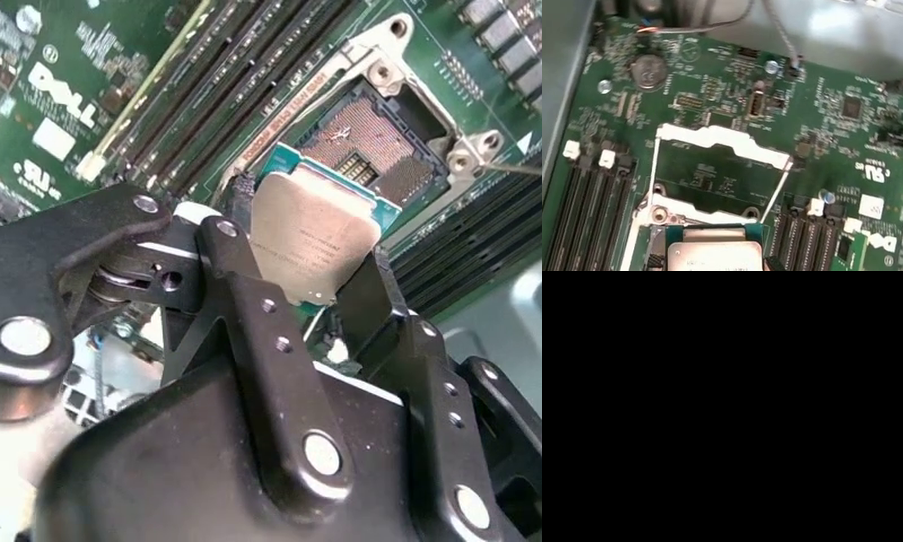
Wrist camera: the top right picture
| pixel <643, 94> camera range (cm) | 19.7 |
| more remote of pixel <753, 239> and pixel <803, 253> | pixel <803, 253> |
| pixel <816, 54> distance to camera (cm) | 22.2 |
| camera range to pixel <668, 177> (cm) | 19.5 |
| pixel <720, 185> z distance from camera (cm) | 19.7 |
